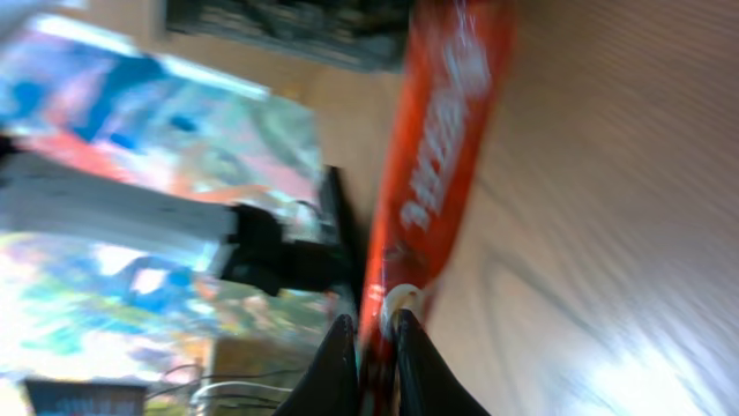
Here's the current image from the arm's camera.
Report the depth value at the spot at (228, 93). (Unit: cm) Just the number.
95.6
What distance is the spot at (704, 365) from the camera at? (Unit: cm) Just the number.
16.1
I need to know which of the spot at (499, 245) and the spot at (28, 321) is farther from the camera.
spot at (28, 321)
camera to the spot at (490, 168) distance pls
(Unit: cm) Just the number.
30.6
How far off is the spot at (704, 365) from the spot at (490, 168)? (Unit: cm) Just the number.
18.2
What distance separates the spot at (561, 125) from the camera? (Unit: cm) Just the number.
25.3
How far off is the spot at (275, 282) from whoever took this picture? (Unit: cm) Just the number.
43.8
